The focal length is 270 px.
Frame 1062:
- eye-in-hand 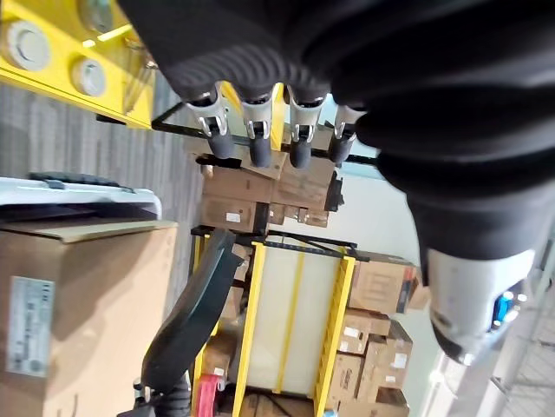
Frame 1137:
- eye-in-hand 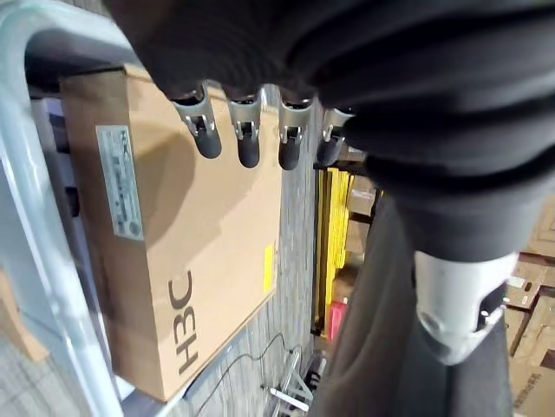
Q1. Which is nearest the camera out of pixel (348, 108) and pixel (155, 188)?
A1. pixel (348, 108)

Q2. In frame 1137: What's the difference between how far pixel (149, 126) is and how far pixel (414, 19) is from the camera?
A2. ~8.6 inches

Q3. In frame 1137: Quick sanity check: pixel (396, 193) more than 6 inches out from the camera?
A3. no

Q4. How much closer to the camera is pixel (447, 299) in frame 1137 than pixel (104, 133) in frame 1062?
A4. 39.5 inches

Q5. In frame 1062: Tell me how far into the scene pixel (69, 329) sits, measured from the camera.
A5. ~13.4 inches

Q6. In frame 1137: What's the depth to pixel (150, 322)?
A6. ~12.2 inches

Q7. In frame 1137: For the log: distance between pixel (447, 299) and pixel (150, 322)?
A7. ~12.6 inches

